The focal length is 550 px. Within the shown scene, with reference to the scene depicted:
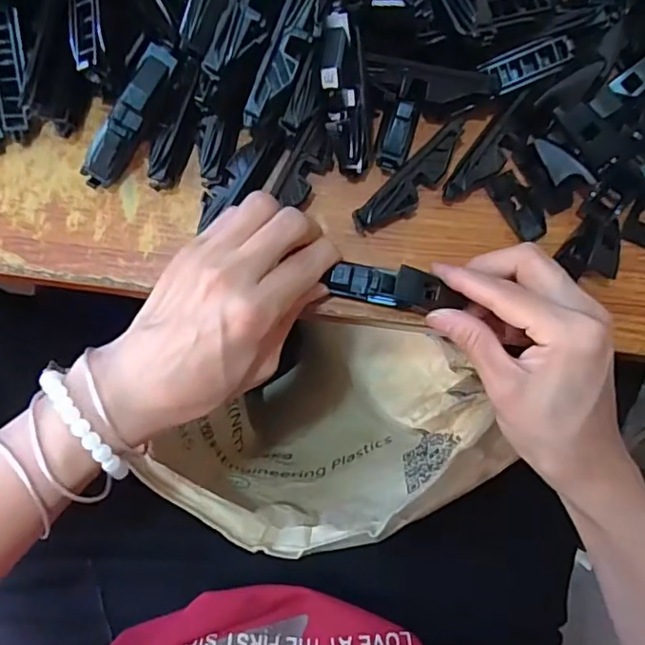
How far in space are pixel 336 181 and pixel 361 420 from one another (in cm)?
31.0

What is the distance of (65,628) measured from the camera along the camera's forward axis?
1.157 feet

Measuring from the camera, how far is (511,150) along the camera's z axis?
0.312m

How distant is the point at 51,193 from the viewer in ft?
0.974

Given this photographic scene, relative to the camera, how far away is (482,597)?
44.5cm

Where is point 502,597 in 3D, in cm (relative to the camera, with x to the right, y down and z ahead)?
(14.4, 22.0, 43.7)

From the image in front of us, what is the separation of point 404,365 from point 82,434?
10.98 inches

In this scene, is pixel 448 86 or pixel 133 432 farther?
pixel 448 86

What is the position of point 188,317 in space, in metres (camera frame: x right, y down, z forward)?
(-0.059, -0.002, 0.241)

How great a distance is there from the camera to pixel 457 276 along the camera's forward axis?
275 millimetres

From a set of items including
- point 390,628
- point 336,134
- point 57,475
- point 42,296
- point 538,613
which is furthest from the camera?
point 42,296

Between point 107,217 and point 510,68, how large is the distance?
234 mm

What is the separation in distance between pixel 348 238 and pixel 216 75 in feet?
0.347

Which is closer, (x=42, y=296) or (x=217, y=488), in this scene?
(x=217, y=488)

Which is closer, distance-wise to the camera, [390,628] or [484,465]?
[390,628]

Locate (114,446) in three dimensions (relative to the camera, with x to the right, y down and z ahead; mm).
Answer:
(-94, 56, 248)

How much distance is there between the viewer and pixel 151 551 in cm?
38.0

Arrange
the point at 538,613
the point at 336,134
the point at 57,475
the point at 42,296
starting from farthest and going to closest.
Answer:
1. the point at 42,296
2. the point at 538,613
3. the point at 336,134
4. the point at 57,475

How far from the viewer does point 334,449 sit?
548mm

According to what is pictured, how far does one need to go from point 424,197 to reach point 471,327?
3.34 inches

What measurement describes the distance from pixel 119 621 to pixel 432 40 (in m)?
0.397

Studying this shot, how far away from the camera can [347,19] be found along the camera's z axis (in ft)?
0.871

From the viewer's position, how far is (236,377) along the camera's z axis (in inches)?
9.79
